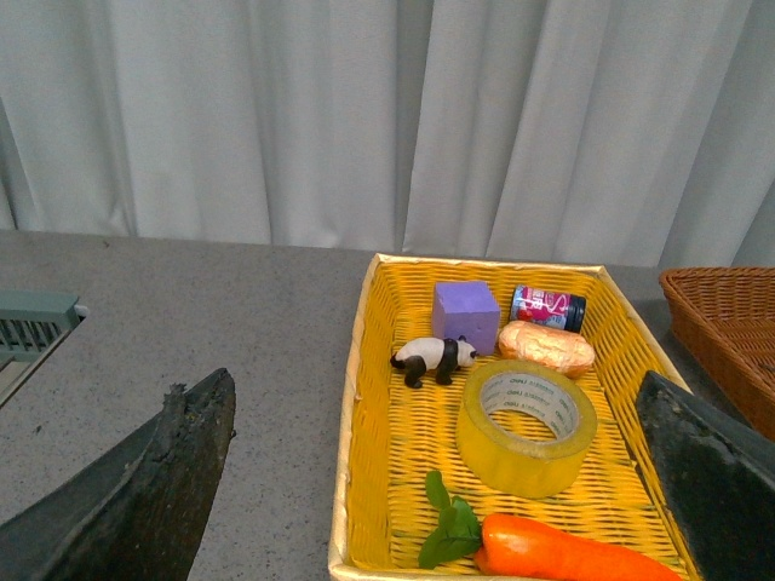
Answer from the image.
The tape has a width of 10.4 centimetres.
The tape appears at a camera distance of 36.2 centimetres.
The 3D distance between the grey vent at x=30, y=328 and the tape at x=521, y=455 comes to 58.0 centimetres.
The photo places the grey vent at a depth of 57.9 centimetres.
